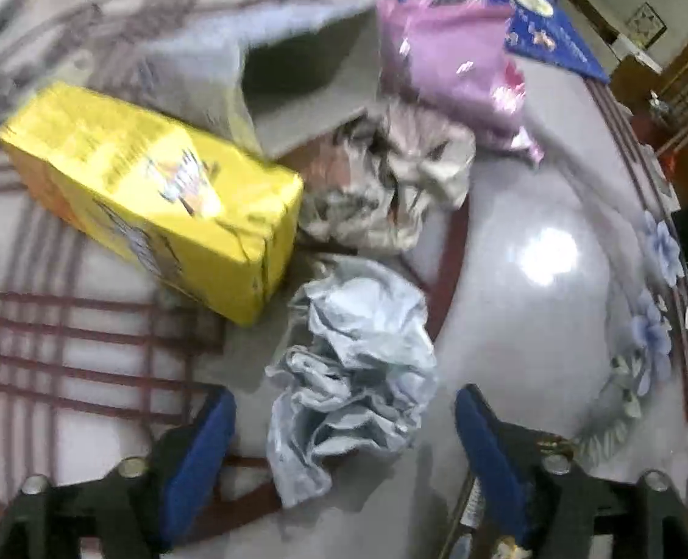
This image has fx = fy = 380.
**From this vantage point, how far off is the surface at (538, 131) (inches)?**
9 in.

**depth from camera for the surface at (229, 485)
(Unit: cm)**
13 cm.

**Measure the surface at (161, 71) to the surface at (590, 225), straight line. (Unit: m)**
0.26 m.

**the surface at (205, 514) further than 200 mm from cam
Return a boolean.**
False

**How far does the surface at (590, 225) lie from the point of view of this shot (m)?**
0.21 m.

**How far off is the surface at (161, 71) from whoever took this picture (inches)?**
5 in.

